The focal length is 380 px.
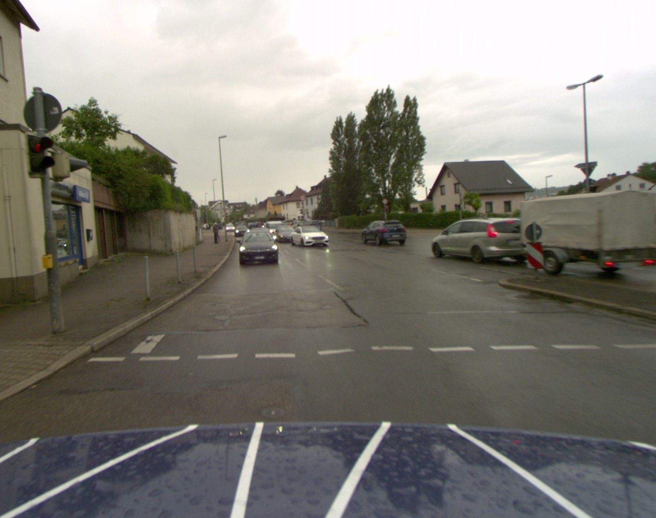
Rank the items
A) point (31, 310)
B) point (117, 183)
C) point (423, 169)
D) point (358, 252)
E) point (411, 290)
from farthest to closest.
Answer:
point (423, 169)
point (358, 252)
point (117, 183)
point (411, 290)
point (31, 310)

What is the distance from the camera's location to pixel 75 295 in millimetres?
8674

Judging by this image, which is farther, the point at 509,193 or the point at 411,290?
the point at 509,193

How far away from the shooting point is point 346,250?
71.0ft

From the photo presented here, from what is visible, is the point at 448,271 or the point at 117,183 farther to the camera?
the point at 117,183

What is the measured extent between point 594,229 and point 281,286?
7.75 m

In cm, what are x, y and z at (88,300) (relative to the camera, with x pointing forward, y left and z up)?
(811, 572, -102)

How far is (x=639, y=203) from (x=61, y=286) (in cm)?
1333

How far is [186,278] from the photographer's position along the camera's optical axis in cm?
1176

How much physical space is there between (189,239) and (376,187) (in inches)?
1028

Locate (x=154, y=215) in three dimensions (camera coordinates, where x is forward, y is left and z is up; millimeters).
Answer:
(20254, 10161, 2507)

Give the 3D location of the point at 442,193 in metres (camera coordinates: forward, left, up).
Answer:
(57.91, -15.79, 9.63)

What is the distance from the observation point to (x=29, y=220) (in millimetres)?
7311

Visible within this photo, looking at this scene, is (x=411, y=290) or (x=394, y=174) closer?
(x=411, y=290)

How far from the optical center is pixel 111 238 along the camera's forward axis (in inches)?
664

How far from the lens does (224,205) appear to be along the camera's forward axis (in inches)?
1375

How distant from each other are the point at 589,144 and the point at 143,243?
30073 millimetres

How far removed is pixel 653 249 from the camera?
29.7 feet

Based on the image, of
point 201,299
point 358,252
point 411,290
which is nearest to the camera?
point 201,299

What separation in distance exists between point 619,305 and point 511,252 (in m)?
5.42

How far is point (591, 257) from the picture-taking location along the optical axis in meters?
10.2

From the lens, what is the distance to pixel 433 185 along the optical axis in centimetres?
5860

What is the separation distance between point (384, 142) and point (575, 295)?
132ft
